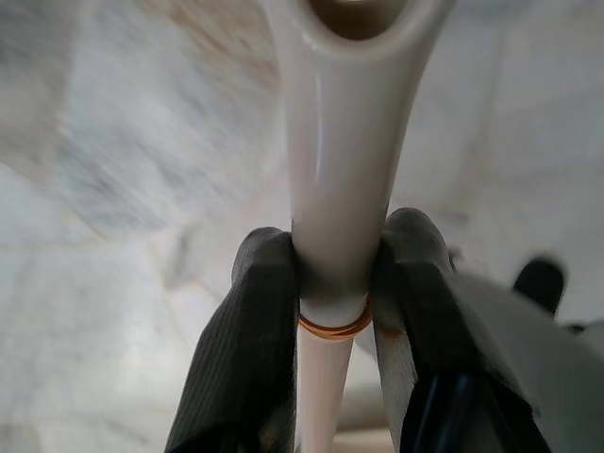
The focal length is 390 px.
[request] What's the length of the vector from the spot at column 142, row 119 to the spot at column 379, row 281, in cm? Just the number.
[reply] 57.8
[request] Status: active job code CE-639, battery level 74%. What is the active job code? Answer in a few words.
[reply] CE-639
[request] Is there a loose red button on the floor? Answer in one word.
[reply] No
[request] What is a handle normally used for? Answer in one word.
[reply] Holding
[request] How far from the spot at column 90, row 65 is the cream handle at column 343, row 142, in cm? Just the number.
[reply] 62.7
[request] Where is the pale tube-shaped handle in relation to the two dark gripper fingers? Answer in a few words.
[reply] between the gripper fingers
